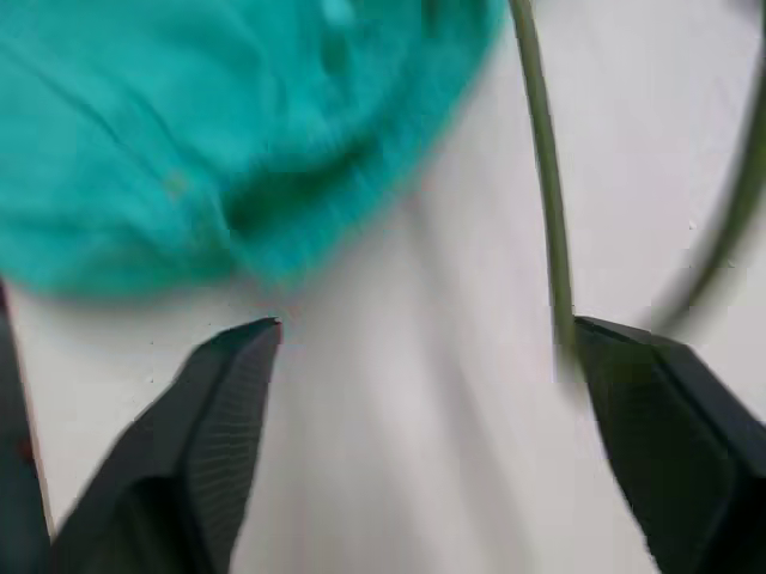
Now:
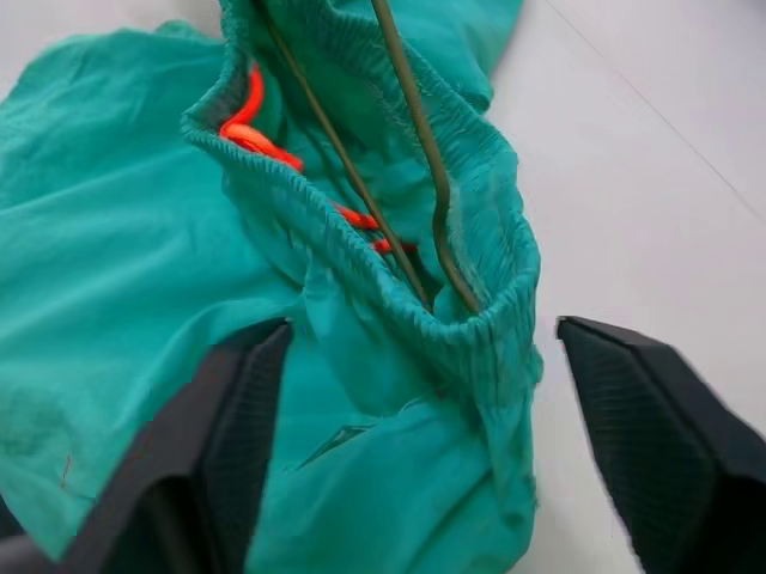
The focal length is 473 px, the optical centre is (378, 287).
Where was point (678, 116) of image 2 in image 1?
[716, 28]
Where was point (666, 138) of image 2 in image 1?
[698, 45]
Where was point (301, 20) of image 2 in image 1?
out of view
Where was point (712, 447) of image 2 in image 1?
on the gripper
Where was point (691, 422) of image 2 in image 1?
on the gripper
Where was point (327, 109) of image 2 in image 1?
out of view
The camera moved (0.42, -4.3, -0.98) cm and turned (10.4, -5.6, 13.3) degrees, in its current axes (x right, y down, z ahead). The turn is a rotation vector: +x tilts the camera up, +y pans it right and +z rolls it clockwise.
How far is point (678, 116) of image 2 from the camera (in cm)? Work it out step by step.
In image 1: (716, 28)
Lens distortion: small
With the camera's turn undone = (716, 28) rotated by (-10.4, 5.6, -13.3) degrees = (695, 45)
Parallax in y = 45 − 116 = -71 px
Pixels from centre = 45 − 287 = -242 px
Depth = (focal length × move down − pixels from centre × move ahead) / parallax = (473 × (-4.3) − (-242) × (-0.98)) / (-71) = (-2033.9 − 237.16) / (-71) = -2271.06 / (-71) = 32.0 cm
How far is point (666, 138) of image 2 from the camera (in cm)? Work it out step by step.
In image 1: (698, 45)
Lens distortion: small
With the camera's turn undone = (698, 45) rotated by (-10.4, 5.6, -13.3) degrees = (683, 64)
Parallax in y = 64 − 138 = -74 px
Pixels from centre = 64 − 287 = -223 px
Depth = (focal length × move down − pixels from centre × move ahead) / parallax = (473 × (-4.3) − (-223) × (-0.98)) / (-74) = (-2033.9 − 218.54) / (-74) = -2252.44 / (-74) = 30.4 cm
